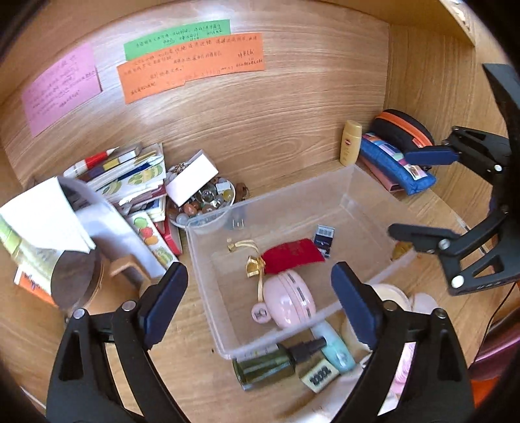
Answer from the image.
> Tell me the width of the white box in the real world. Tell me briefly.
In reality, the white box is 3.2 cm wide.
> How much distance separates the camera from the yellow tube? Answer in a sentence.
In this image, the depth of the yellow tube is roughly 35.6 cm.
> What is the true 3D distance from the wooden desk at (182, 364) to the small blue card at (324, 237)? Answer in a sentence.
The small blue card lies at a distance from the wooden desk of about 25.1 cm.
